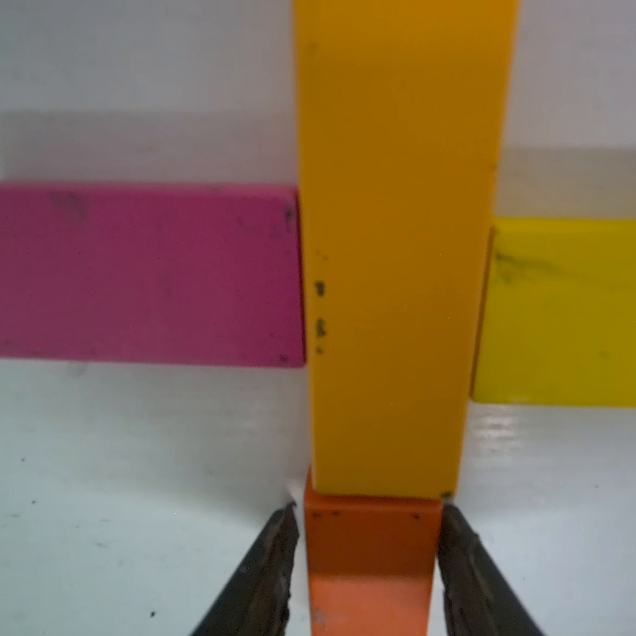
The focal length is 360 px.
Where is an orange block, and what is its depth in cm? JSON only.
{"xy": [371, 566], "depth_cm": 8.0}
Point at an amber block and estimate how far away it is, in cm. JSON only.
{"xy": [398, 252], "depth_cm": 5.7}
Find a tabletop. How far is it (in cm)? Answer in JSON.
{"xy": [22, 477], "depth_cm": 9.4}
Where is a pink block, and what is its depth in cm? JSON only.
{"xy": [122, 274], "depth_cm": 5.9}
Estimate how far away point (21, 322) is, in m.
0.063
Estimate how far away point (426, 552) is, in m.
0.078
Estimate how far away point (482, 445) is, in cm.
8.7
